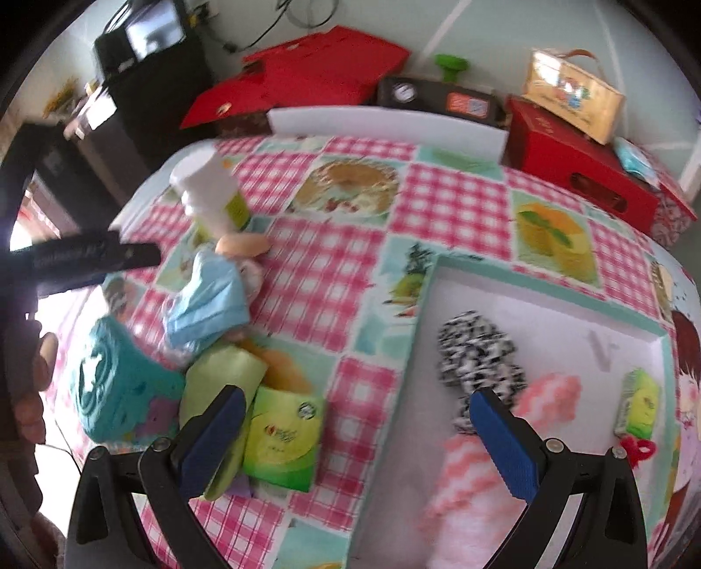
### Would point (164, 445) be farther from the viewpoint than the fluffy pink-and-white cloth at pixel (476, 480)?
No.

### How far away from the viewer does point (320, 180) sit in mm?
293 mm.

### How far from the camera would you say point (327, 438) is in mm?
167 mm.

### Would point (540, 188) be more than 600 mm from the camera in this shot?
No.

